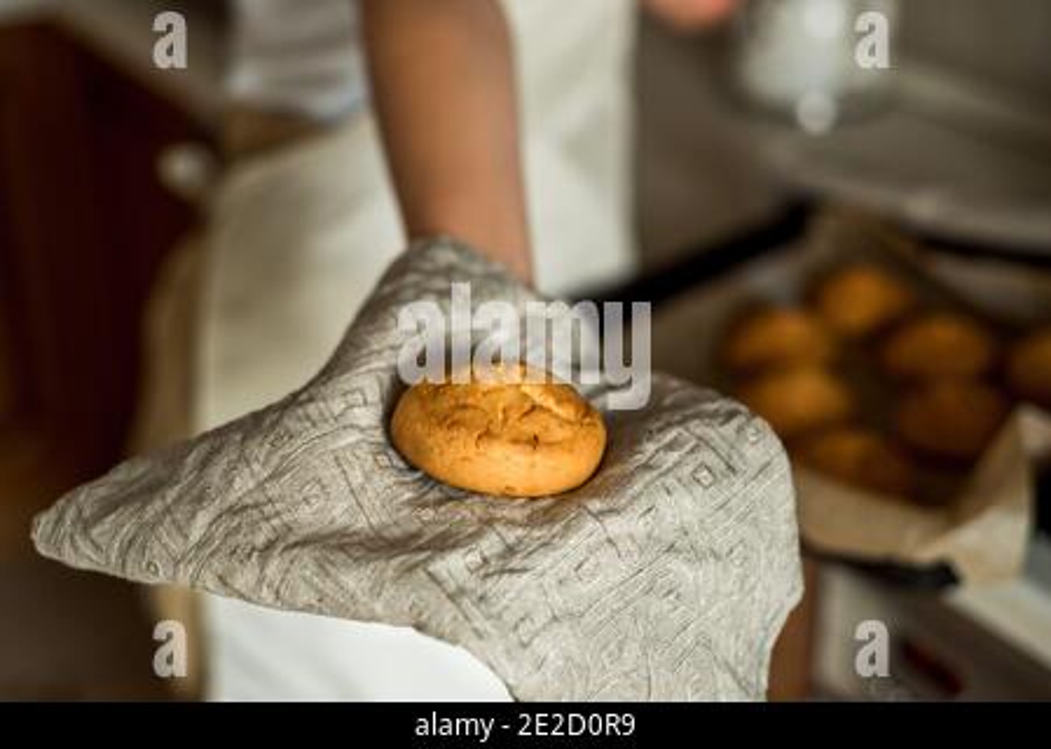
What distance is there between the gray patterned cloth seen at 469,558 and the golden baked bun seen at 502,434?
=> 0.067 m
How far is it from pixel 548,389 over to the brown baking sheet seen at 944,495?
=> 0.459 m
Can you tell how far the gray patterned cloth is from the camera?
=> 0.800 m
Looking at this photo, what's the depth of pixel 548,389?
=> 0.865 m
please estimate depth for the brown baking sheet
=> 1.249 m
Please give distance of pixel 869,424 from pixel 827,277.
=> 0.175 m
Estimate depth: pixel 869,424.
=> 1.322 m
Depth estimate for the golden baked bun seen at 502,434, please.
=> 0.845 m
